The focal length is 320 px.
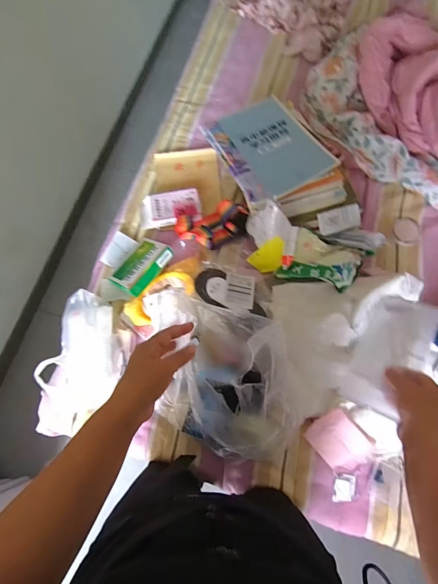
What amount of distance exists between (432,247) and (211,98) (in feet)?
2.639

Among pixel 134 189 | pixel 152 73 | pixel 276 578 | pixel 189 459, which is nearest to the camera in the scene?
pixel 276 578

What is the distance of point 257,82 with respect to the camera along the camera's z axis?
3.380 feet

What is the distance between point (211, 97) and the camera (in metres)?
1.030

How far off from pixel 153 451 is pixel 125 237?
545mm

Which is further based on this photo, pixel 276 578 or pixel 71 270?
pixel 71 270

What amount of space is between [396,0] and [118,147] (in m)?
1.323

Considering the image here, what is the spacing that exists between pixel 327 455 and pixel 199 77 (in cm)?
119.5

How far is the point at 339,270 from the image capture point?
2.398ft

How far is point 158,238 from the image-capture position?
0.899 meters

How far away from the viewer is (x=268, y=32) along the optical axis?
111.7 centimetres

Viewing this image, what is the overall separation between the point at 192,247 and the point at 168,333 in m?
0.465

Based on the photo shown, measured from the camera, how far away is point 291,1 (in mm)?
1072

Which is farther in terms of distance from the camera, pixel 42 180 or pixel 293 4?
pixel 42 180

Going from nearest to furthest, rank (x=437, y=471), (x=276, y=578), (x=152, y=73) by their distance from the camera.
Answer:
(x=276, y=578) < (x=437, y=471) < (x=152, y=73)

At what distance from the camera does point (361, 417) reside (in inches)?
25.97

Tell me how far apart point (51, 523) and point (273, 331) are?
1.483ft

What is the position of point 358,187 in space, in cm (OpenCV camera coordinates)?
(39.4, -29.6, 89.3)

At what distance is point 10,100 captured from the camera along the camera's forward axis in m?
1.274

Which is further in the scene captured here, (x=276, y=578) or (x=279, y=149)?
(x=279, y=149)

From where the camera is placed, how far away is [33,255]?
1357 millimetres

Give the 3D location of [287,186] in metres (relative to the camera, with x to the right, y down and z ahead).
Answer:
(0.159, -0.243, 0.728)

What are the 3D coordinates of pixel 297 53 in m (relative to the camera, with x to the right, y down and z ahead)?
(0.270, -0.816, 1.078)
